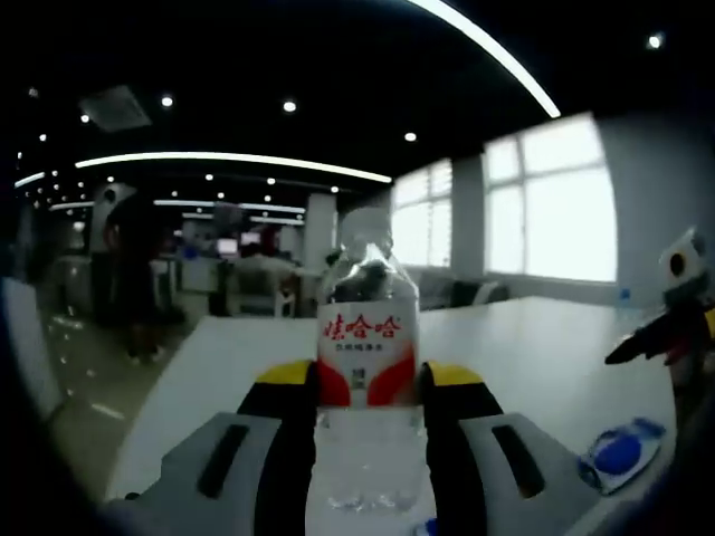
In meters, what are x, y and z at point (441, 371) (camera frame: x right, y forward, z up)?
(0.032, 0.091, -0.048)

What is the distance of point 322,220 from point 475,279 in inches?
151.92

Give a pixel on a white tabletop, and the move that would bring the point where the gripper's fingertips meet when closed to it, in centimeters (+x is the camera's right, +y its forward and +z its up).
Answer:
[536, 346], offset (56.8, 48.0, -23.5)

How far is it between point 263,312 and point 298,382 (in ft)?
6.924

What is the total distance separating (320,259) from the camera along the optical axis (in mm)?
5495

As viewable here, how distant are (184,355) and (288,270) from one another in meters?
1.707

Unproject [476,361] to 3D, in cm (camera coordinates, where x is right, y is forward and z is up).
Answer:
(29.6, 55.2, -27.0)

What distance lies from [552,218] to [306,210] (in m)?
4.956

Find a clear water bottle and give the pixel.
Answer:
[368, 335]

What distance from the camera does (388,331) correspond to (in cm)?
9.5

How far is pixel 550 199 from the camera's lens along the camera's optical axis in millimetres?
1925

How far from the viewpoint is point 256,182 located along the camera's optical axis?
16.924 feet

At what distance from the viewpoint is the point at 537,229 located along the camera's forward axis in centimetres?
210.2

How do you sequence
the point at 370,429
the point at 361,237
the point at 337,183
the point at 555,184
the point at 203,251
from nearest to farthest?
the point at 370,429, the point at 361,237, the point at 555,184, the point at 203,251, the point at 337,183

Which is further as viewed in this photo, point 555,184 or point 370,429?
point 555,184

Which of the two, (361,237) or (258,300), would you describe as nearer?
(361,237)

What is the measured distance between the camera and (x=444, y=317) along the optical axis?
3.460 feet

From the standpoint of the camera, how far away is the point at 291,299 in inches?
87.39

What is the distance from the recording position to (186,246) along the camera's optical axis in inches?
151.19
